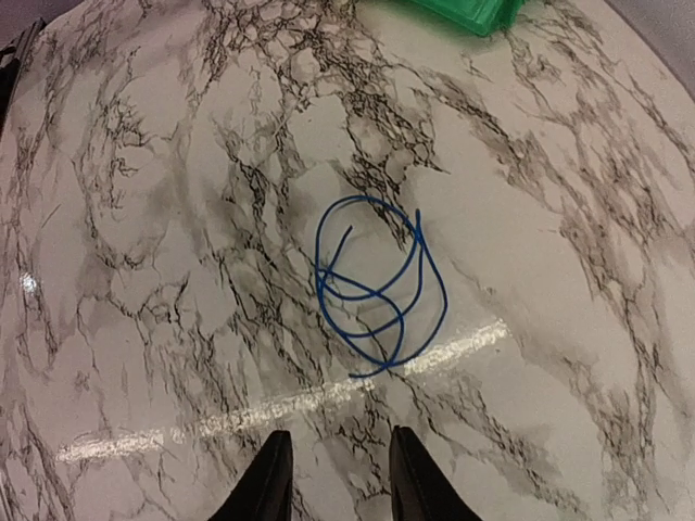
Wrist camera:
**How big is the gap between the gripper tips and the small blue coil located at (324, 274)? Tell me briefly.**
The fingertips are 12.3 centimeters from the small blue coil.

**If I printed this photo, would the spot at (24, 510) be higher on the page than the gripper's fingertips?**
No.

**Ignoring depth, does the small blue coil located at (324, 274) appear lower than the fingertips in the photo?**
No.

